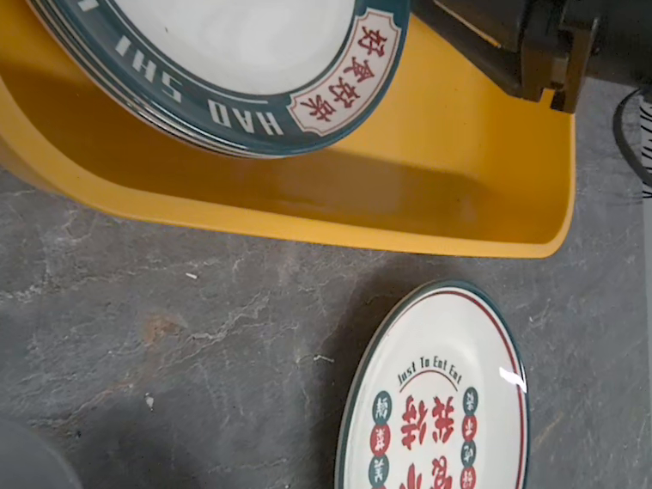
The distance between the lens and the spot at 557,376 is 51 centimetres.
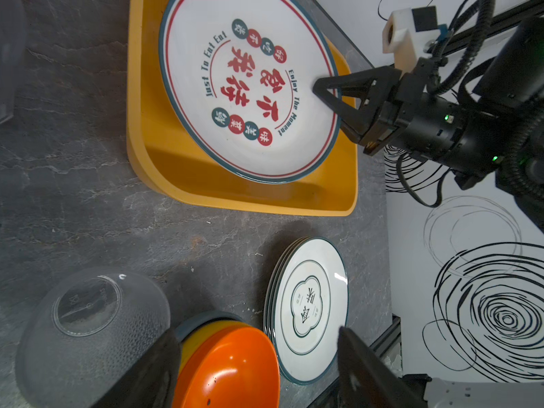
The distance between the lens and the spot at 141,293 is 21 centimetres.
